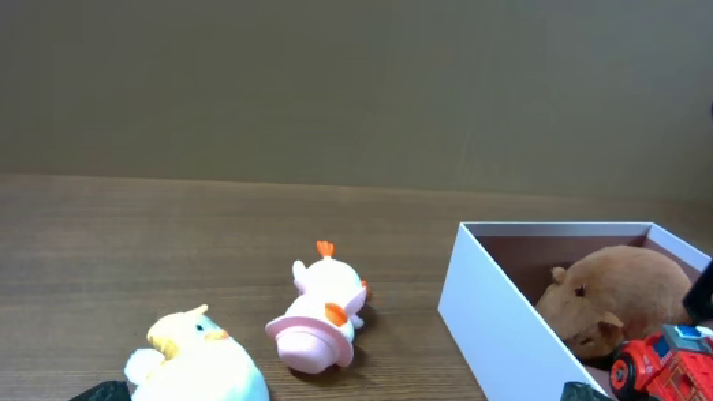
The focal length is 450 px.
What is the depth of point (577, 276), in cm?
34.5
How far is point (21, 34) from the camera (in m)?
0.496
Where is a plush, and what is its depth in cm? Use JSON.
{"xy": [611, 299], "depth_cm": 32.2}
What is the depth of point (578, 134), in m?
0.633
